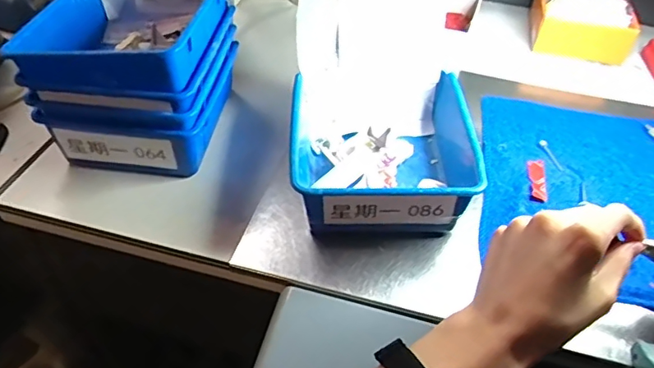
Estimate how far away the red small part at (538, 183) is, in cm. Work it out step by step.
Opposite edges: (535, 160), (539, 202)
Real size ≈ 4.3 cm
Apparent size = √((539 - 535)² + (202 - 160)²) = 42 px
Focal length ≈ 520 px
Distance = focal length × real size / apparent size = 520 × 4.3 / 42 = 53.2 cm
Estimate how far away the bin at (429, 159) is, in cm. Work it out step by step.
Opposite edges: (289, 151), (482, 153)
Real size ≈ 18.5 cm
Apparent size = √((482 - 289)² + (153 - 151)²) = 193 px
Distance = focal length × real size / apparent size = 520 × 18.5 / 193 = 49.8 cm
